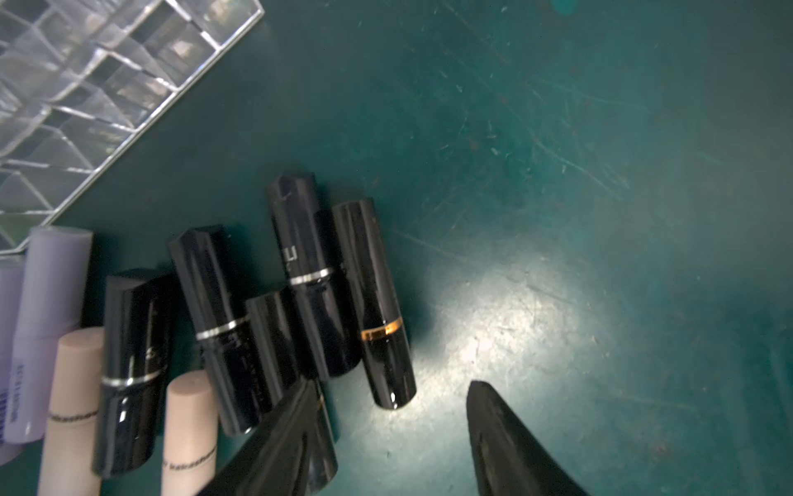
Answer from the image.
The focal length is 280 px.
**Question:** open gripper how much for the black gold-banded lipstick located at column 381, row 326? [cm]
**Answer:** 1.7cm or so.

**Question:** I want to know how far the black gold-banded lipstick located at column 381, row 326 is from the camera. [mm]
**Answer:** Looks like 108mm.

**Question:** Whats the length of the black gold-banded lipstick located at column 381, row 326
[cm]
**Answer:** Estimated 7.9cm.

